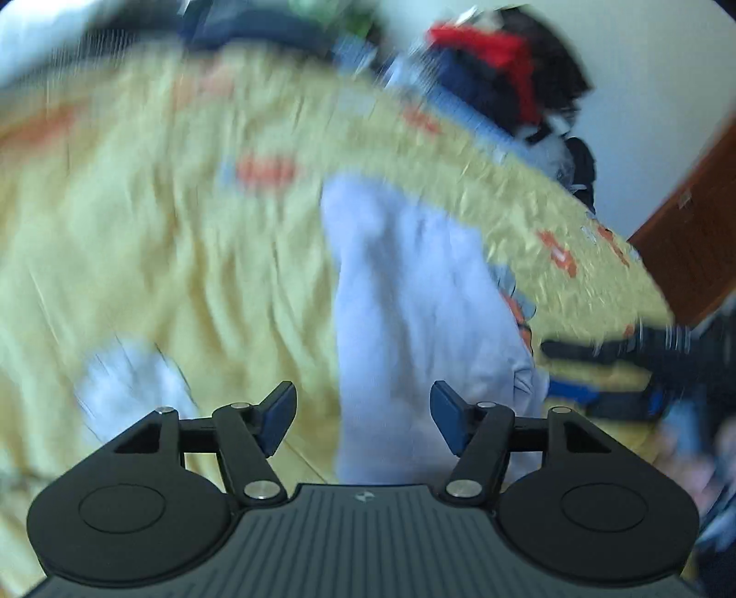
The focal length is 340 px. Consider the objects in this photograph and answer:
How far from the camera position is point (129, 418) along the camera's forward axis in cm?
13.8

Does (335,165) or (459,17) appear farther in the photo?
(459,17)

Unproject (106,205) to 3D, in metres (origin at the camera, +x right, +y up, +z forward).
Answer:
(-0.190, 0.074, 0.195)

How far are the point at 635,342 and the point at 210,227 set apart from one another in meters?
0.286

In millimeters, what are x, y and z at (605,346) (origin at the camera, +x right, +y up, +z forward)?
(141, -23, 164)

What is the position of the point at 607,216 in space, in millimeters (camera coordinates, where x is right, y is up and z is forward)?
(1603, 591, 1794)

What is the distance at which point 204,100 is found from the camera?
31.9cm

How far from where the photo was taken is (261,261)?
9.08 inches

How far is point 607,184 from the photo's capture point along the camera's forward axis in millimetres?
1700

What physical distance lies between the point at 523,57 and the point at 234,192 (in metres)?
1.643

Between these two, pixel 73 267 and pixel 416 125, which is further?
pixel 416 125

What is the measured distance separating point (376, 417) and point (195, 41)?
707 mm

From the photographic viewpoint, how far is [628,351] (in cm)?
15.2

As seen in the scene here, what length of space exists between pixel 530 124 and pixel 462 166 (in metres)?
1.381

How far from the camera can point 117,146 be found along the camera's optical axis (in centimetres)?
23.0

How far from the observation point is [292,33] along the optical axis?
1.533 ft

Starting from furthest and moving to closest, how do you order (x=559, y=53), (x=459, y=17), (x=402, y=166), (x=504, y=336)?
(x=459, y=17)
(x=559, y=53)
(x=402, y=166)
(x=504, y=336)

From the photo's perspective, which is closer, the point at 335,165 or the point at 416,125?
the point at 335,165

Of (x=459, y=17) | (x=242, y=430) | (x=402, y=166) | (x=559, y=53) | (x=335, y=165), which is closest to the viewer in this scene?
(x=242, y=430)

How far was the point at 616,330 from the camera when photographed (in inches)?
16.61

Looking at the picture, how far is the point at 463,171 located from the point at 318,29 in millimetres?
401

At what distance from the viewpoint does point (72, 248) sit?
6.57 inches

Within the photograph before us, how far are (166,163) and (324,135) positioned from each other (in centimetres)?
20.0
